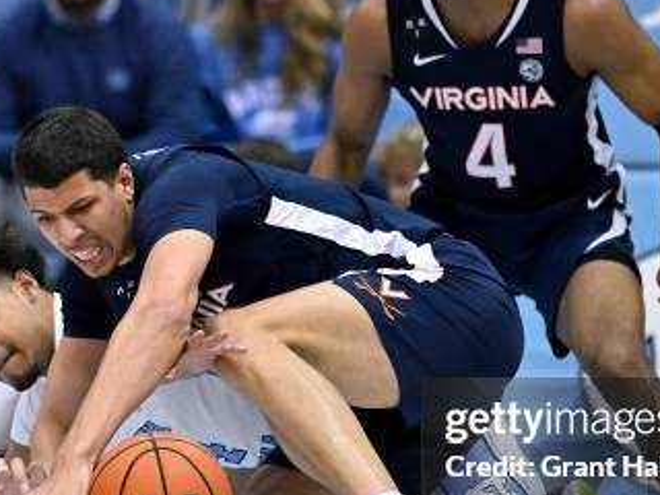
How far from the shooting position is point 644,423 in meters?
12.0

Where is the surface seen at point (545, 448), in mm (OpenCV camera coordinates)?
(573, 534, 11487)

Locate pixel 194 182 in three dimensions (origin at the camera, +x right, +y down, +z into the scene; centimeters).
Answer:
(-33, -16, 1041)

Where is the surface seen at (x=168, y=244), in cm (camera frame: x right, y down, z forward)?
(-37, -1, 993)

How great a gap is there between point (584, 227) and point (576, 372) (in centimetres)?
160

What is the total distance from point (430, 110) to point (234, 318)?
2.52 meters

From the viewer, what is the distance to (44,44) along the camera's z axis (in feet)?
63.6

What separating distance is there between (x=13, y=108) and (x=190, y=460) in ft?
29.6

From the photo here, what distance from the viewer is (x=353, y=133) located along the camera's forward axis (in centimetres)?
1303

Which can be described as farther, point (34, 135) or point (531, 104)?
point (531, 104)

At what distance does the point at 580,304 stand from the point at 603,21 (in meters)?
0.83

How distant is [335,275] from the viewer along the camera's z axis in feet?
36.7

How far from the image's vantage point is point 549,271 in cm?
1266

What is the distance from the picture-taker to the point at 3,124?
19182 mm

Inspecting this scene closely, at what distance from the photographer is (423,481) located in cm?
1125

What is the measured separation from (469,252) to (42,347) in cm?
116

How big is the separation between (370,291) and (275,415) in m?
0.90

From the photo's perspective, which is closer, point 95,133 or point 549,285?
point 95,133

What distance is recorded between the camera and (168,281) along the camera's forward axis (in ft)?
32.0

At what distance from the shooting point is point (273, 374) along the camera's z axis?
9952 mm

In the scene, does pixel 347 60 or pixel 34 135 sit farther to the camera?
pixel 347 60
